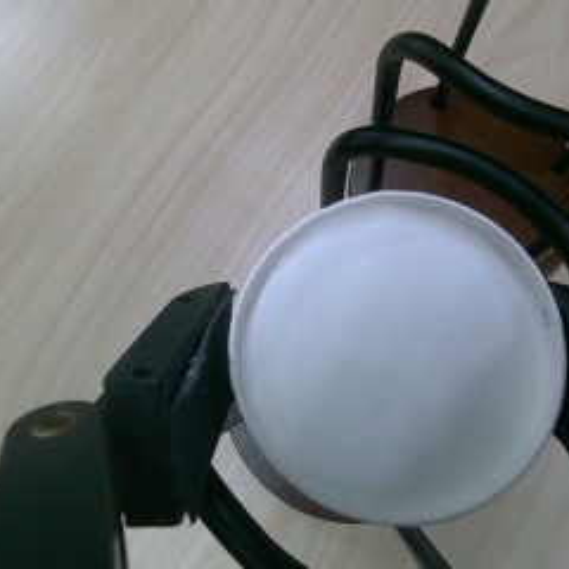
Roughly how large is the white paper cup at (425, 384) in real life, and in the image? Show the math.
Actual size ≈ 5.1 cm
Opposite edges: (279, 239), (516, 475)
Size in pixels = √((516 − 279)² + (475 − 239)²) = 334 px
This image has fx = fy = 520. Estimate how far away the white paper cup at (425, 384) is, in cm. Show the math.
Depth = focal length × actual size / size in pixels = 520 × 5.1 / 334 = 7.9 cm
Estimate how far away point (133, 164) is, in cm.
24.4
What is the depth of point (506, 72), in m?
0.262
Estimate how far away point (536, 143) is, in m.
0.239
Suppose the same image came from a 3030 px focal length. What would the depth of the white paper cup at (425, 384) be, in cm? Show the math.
Depth = focal length × actual size / size in pixels = 3030 × 5.1 / 334 = 46.3 cm
